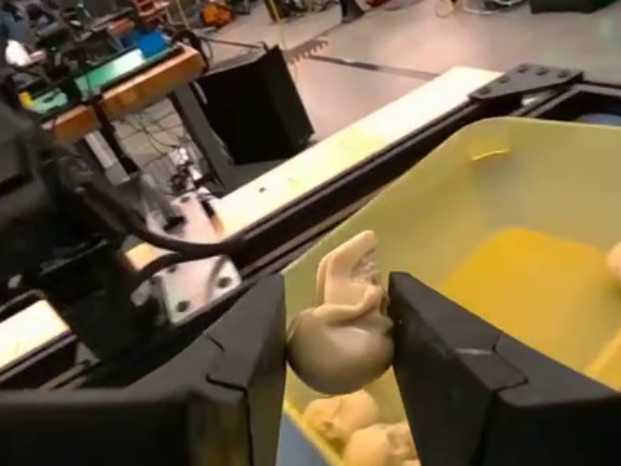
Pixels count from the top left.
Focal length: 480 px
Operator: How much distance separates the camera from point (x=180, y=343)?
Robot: About 0.30m
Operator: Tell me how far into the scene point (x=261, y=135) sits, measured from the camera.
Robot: About 2.32m
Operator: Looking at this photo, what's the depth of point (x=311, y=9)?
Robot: About 4.71m
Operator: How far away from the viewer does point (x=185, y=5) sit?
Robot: About 4.41m
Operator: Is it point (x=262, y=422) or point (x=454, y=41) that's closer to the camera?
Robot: Point (x=262, y=422)
